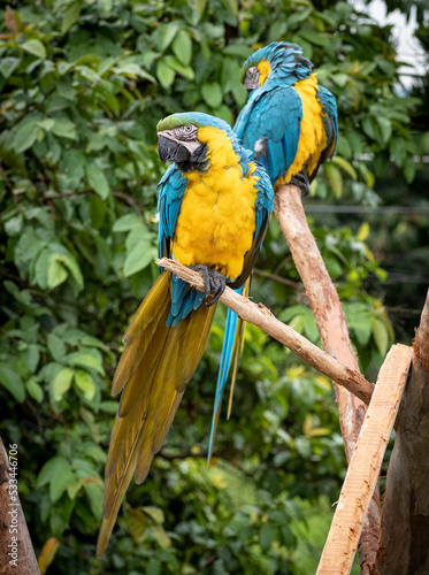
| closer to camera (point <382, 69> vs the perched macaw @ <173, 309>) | The perched macaw @ <173, 309> |
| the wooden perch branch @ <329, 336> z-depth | 1.6 m |
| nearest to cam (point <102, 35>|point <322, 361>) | Point <322, 361> |
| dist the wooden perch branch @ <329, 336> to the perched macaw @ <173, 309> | 0.3 m |
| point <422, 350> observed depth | 1.2 m |
